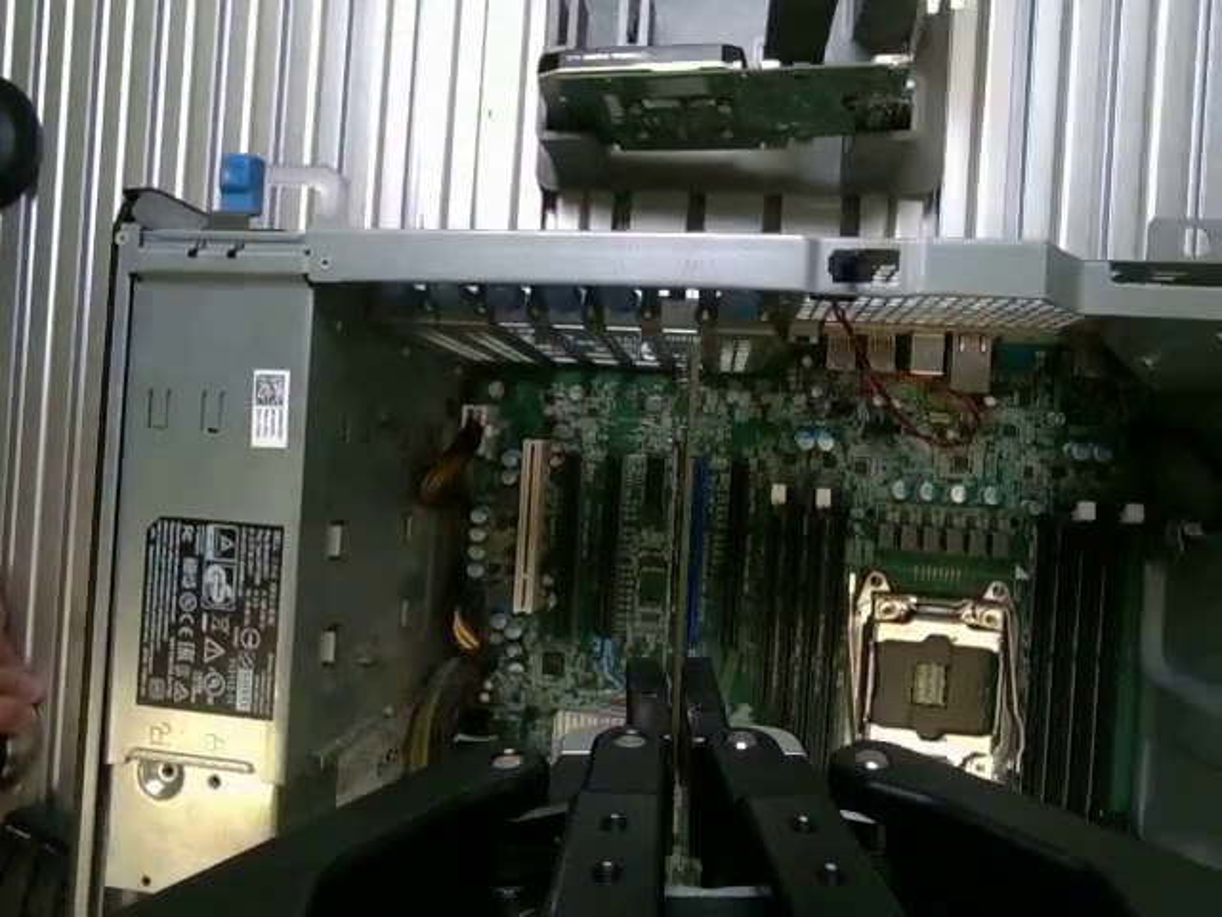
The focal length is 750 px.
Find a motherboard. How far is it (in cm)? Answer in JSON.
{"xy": [816, 526], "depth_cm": 35.9}
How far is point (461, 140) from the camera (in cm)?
40.9
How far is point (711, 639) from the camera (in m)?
0.37
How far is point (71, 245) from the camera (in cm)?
44.3
